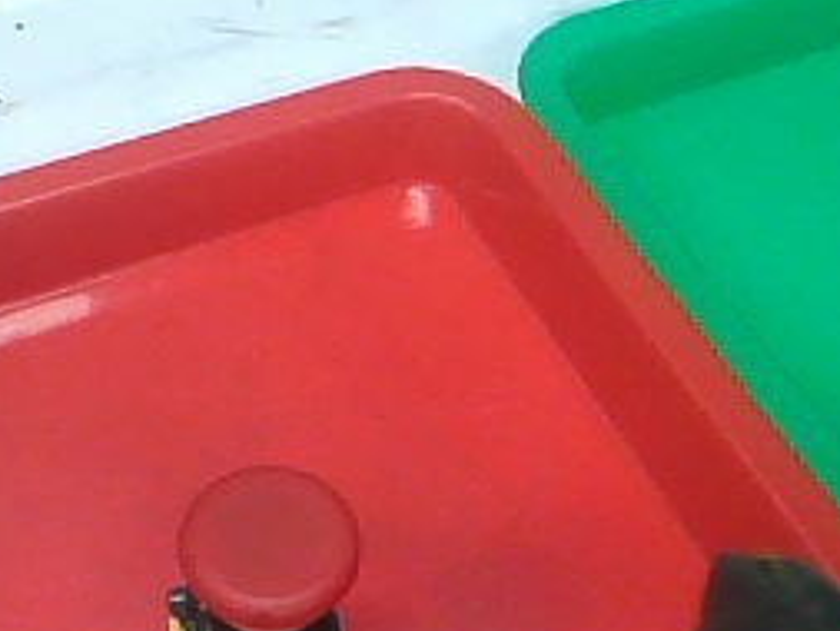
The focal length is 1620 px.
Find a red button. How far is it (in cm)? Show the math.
Location: (263, 536)
Edges: (210, 488), (330, 607)
Size in pixels = sqrt((330 - 210)**2 + (607 - 488)**2) = 169 px
Real size ~ 3.6 cm
Distance = focal length * real size / size in pixels = 1620 * 3.6 / 169 = 34.5 cm
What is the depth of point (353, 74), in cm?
54.9
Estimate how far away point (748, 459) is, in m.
0.415
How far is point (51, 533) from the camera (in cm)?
42.5
